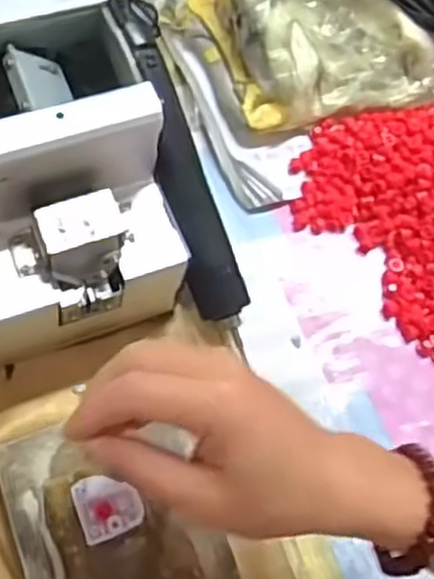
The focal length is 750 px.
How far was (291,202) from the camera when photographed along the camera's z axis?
21.36 inches

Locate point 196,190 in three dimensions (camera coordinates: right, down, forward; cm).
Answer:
(-1.3, -6.5, 47.9)

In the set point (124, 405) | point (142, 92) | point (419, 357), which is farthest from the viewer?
point (419, 357)

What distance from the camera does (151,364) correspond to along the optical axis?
0.323 m

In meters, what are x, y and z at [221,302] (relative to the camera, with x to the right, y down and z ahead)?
(0.002, 0.006, 0.482)

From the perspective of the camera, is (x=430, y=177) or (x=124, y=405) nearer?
(x=124, y=405)

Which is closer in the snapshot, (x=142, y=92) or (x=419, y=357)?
(x=142, y=92)

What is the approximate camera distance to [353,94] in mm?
564

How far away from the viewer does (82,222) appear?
1.296ft

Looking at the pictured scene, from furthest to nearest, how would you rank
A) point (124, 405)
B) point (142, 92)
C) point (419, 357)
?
point (419, 357), point (142, 92), point (124, 405)

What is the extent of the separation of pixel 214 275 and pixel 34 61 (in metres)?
0.174

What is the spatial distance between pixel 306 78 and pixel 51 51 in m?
0.197

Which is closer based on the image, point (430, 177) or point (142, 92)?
point (142, 92)

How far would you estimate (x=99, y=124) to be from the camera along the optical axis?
369 millimetres

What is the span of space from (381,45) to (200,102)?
0.515ft

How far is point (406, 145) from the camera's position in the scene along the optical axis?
0.558 meters

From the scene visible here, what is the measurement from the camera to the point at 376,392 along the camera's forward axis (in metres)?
0.499

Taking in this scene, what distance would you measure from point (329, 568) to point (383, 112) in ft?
1.065

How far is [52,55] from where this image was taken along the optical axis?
0.429 meters

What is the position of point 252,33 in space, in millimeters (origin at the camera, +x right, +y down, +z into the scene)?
(27, -191, 537)

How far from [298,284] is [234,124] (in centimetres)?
12.5

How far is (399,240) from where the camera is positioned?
53.8cm

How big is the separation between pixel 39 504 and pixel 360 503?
17.4 centimetres
